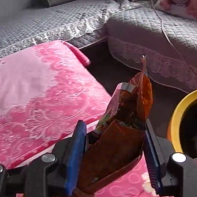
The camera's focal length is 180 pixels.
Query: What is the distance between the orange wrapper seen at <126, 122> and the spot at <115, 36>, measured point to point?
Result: approx. 1.06 m
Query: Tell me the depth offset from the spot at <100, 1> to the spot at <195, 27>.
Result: approx. -0.56 m
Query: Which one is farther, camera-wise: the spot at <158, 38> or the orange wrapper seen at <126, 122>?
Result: the spot at <158, 38>
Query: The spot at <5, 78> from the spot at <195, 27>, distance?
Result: approx. 0.99 m
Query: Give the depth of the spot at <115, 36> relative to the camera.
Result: approx. 1.08 m
